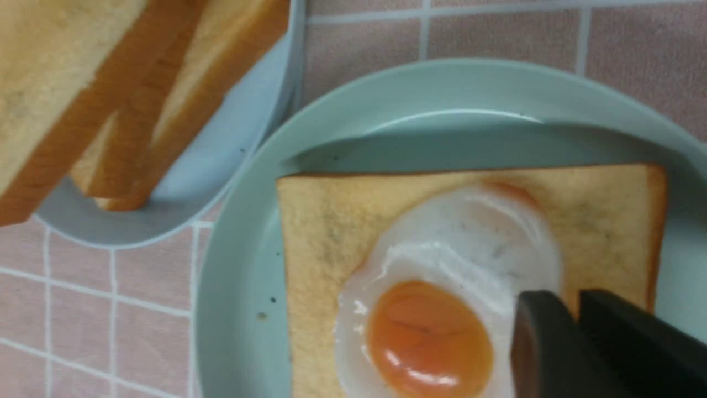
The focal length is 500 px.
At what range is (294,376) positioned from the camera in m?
0.17

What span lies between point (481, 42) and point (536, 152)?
0.132ft

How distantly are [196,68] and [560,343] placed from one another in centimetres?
15.2

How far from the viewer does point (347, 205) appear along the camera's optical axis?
162mm

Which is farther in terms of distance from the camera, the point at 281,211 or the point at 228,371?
the point at 228,371

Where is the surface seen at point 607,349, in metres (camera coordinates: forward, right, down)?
(0.099, 0.048, 0.028)

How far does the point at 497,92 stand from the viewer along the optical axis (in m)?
0.15

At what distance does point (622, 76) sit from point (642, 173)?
0.04 m

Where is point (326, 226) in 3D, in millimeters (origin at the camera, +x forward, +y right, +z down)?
(166, -12, 6)

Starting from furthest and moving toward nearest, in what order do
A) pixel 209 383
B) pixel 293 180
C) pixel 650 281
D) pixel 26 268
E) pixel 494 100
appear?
1. pixel 26 268
2. pixel 209 383
3. pixel 293 180
4. pixel 494 100
5. pixel 650 281

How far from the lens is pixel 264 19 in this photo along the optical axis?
0.17 m

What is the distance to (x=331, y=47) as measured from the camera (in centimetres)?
18.1

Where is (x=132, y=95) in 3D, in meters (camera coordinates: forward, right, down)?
(0.175, -0.081, -0.039)

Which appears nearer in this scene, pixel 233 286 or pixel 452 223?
pixel 452 223

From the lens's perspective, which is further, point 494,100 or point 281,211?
point 281,211

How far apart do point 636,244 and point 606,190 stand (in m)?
0.01

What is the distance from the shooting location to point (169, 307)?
222mm

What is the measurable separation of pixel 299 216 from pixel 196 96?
0.06 metres

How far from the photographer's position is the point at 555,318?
9.5cm

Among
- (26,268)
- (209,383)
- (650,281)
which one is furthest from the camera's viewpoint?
(26,268)

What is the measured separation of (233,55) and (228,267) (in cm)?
7.8

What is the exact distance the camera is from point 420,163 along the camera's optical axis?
164mm

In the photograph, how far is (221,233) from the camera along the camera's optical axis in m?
0.18
